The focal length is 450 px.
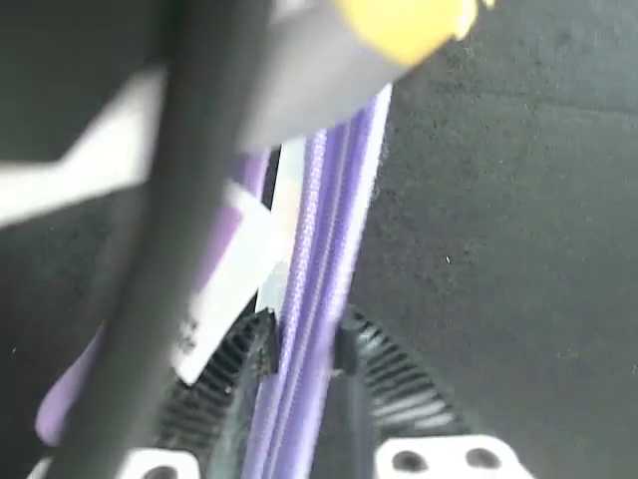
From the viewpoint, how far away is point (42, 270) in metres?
0.21

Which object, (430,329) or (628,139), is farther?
(628,139)

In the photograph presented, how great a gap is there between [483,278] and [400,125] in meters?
0.12

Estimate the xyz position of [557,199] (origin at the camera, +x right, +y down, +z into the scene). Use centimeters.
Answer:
(17.8, -2.6, 33.1)

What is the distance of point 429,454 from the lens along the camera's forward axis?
0.233 ft

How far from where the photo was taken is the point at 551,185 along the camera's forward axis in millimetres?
328

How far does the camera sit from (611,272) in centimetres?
35.4

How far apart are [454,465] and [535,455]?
317 millimetres

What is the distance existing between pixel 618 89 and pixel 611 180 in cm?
7.2

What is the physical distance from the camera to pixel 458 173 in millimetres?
297

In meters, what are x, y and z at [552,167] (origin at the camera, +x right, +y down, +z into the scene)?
(0.173, -0.049, 0.329)

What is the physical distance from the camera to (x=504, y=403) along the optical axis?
1.038 ft

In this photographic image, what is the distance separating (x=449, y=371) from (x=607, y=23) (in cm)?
29.3

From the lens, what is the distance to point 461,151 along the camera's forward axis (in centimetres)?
29.7

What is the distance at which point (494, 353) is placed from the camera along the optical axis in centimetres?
31.2

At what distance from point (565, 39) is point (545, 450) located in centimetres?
30.0

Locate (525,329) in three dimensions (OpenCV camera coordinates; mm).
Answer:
(151, 68, 322)

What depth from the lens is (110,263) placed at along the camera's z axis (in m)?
0.22

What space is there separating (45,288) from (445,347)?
232 mm
